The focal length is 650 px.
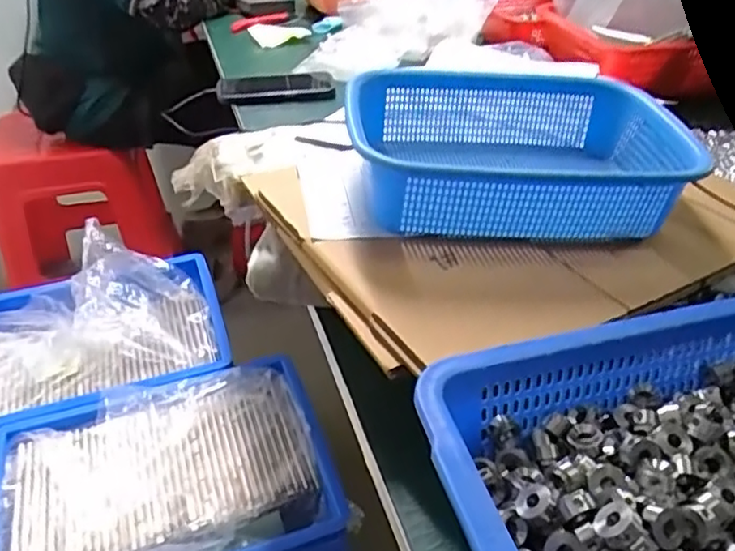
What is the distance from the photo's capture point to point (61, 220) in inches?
69.05

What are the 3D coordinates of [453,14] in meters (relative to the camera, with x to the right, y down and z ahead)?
(0.130, -0.396, 0.982)

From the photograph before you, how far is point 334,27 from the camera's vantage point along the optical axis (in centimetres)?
106.8

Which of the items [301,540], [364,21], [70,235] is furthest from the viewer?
[70,235]

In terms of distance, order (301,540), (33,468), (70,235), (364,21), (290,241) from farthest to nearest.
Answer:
(70,235) → (364,21) → (33,468) → (301,540) → (290,241)

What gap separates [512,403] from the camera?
38.6 centimetres

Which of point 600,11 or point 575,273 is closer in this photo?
point 575,273

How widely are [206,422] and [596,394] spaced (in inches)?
23.59

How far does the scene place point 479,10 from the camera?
40.04 inches

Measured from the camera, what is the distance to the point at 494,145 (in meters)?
0.64

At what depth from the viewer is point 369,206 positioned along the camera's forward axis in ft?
1.69

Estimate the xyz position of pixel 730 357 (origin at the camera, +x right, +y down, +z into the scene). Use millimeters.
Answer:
(235, 53, 418)

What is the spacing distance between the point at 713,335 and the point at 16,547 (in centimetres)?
75.6

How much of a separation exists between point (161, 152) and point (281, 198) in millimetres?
884

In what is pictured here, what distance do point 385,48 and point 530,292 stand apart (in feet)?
2.38

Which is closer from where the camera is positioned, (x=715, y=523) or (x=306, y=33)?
(x=715, y=523)

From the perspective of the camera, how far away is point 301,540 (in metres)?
0.74

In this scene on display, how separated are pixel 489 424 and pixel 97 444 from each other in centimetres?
64.8

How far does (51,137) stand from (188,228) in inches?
20.77

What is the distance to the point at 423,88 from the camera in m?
0.61

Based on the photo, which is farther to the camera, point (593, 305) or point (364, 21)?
point (364, 21)

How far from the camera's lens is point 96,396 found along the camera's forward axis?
901 mm

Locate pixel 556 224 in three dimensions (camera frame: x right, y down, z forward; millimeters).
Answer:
(147, -40, 505)
